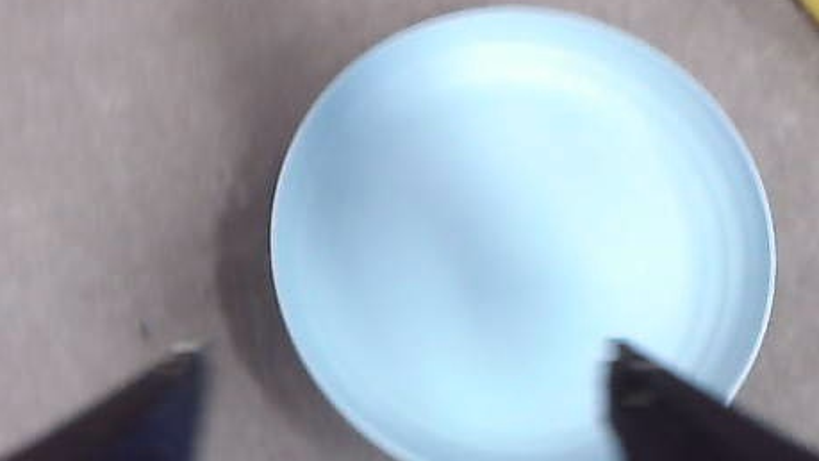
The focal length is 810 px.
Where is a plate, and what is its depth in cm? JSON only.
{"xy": [512, 190], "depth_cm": 35.5}
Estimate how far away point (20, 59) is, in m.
0.38
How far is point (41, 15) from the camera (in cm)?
39.1
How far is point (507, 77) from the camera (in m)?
0.37
